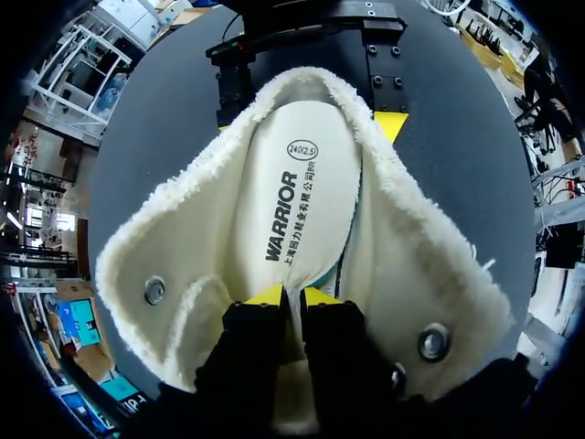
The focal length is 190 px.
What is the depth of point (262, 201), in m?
0.102
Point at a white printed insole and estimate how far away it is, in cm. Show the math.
Pixel: (299, 187)
Edges: (240, 191), (353, 213)
Size in the image = sqrt((353 - 240)^2 + (213 - 191)^2) = 115 px
Real size: about 6.1 cm
Depth = focal length * real size / size in the image = 190 * 6.1 / 115 = 10.1 cm
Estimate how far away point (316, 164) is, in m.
0.097
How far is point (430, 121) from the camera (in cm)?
11.0
